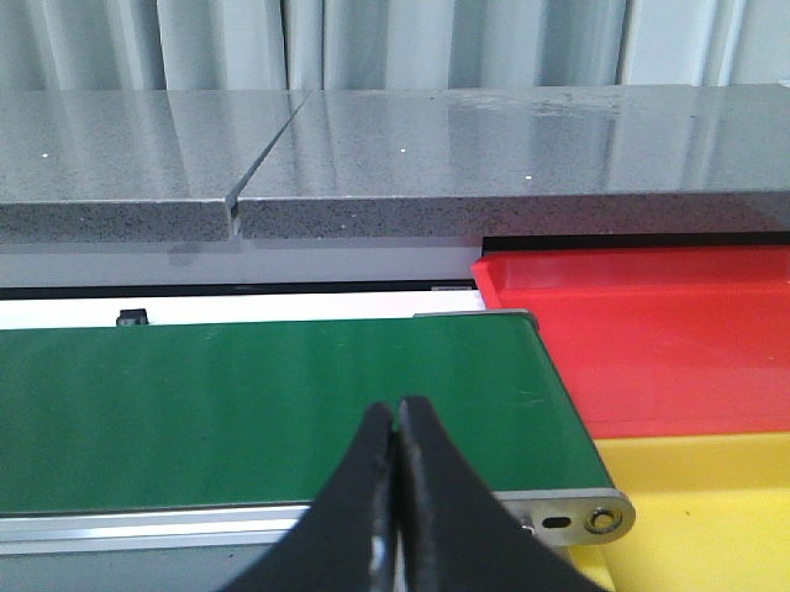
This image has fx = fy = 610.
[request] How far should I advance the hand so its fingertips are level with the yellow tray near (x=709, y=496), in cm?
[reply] 17.8 centimetres.
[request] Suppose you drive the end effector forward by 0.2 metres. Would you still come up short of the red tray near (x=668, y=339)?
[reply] Yes.
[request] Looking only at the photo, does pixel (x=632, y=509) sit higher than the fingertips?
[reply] No.
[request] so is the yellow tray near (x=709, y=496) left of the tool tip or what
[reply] No.
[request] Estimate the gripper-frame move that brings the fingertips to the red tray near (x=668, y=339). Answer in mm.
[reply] 214 millimetres right, 142 millimetres down, 342 millimetres forward.
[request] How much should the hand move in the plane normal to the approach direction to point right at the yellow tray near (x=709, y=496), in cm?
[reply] 17.0 centimetres right, 15.8 centimetres down.
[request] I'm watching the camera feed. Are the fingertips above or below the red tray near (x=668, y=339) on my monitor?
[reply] Below.
